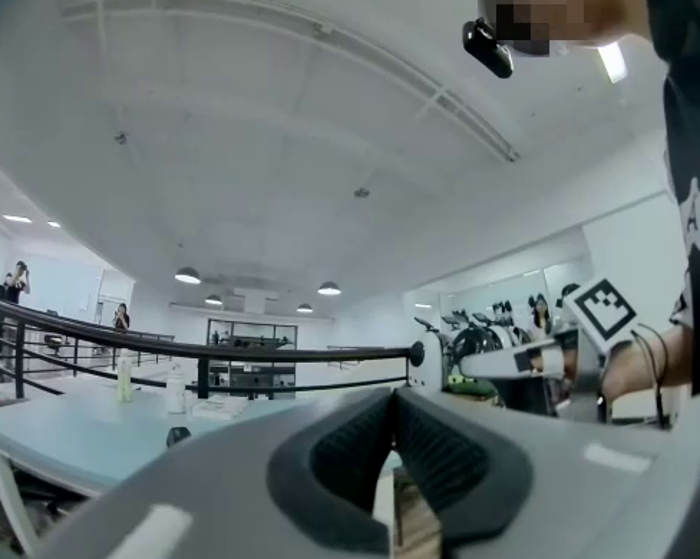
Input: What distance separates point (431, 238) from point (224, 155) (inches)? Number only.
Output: 144.3
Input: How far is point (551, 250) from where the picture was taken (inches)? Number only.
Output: 103.3
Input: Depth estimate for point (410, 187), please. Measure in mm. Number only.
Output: 3436
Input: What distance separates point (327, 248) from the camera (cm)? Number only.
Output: 556.1
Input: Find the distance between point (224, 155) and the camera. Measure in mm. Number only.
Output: 2855
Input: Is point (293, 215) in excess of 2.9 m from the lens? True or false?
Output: True
